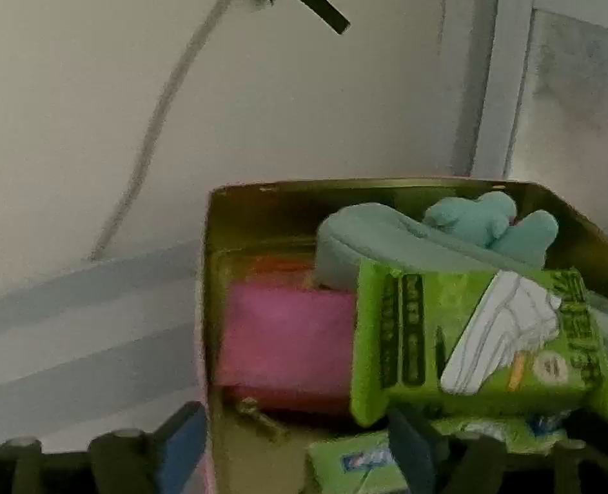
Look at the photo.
(1) Please report the distance between the lens and the spot at (x=359, y=485). Reply in plain English.
Solution: The z-distance from the camera to the spot at (x=359, y=485) is 6.8 in.
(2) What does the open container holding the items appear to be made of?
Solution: The container appears to be made of metal with a shiny gold-coloured interior.
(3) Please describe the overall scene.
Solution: An open container with a gold-coloured interior holds several items, including green packets with printed designs, a pink item and soft-looking pale teal objects. Dark gripper parts are visible along the bottom edge. A pale wall and a grey-and-white striped surface appear in the background.
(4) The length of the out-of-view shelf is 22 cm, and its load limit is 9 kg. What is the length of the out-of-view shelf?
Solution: The length of the out-of-view shelf is 22 cm.
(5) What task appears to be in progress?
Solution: Picking or placing items in a container
